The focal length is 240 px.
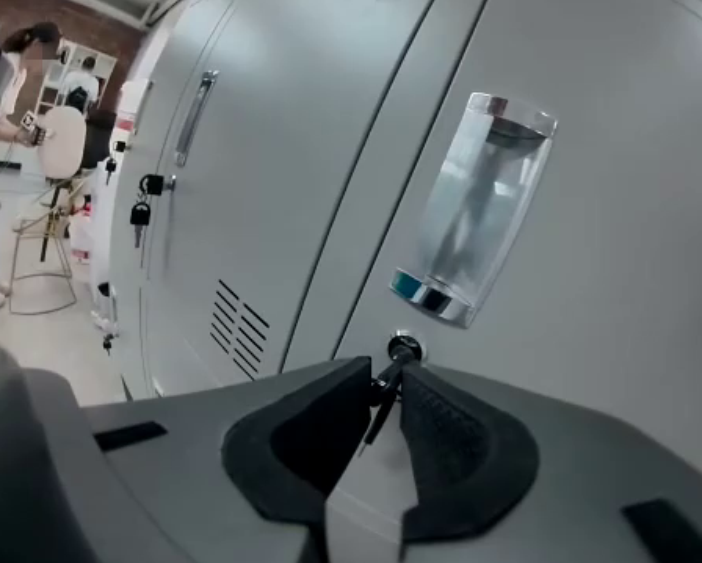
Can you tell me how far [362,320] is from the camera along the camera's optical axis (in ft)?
0.41

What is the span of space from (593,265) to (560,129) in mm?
61

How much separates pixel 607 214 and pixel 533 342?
0.06 meters

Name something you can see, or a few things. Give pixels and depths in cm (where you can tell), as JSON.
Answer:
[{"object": "key", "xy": [376, 403]}, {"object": "door", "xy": [649, 192]}, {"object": "lock", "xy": [403, 350], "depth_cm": 11.4}]

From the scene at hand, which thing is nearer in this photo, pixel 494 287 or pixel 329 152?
pixel 494 287

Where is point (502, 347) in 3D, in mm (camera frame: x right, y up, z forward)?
(66, -31, 92)

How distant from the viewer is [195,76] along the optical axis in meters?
0.20

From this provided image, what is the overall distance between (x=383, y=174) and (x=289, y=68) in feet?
0.39

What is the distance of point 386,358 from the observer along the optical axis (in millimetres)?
122

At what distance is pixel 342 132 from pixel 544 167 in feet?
0.34

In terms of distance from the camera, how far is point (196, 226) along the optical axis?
0.20 metres

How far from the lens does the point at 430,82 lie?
88 millimetres

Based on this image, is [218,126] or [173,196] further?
[173,196]

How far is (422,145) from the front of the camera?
96mm

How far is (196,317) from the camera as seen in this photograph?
0.22 m

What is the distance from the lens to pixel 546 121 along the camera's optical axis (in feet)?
0.22

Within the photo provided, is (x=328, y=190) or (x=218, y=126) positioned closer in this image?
(x=328, y=190)

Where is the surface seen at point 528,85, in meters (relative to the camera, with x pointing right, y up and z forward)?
(0.078, 0.087, 0.066)
